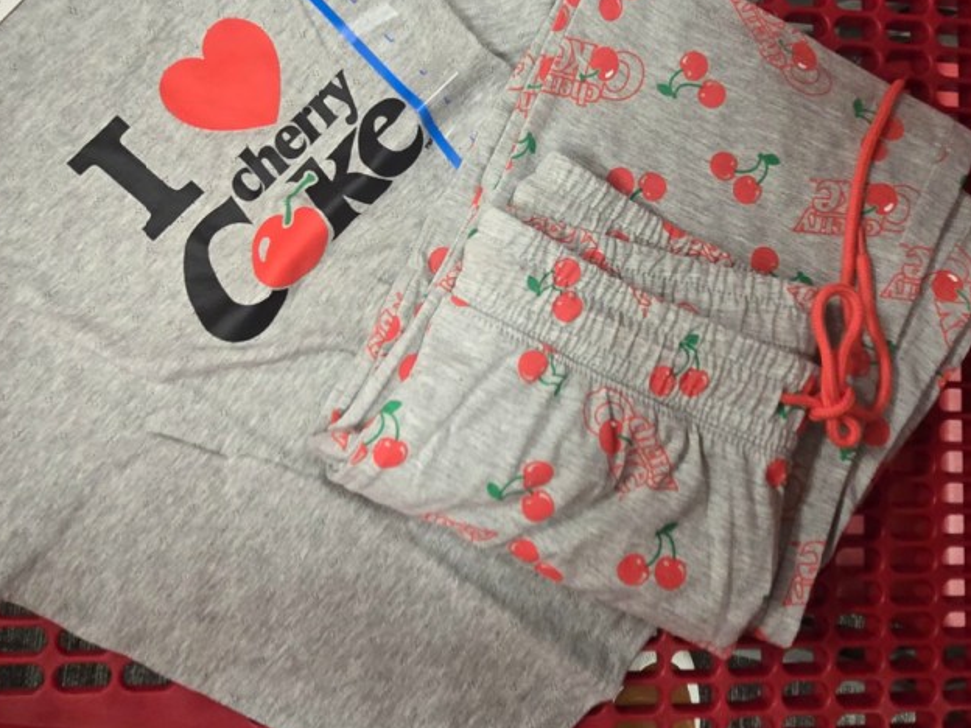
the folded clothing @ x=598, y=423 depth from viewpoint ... 60.1cm
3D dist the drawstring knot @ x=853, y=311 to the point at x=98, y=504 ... 37.6cm
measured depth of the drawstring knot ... 61.3cm
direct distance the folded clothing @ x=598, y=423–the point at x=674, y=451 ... 3.9cm
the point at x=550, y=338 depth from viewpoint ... 60.4cm
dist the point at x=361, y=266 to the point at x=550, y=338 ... 10.9cm
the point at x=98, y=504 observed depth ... 65.0cm
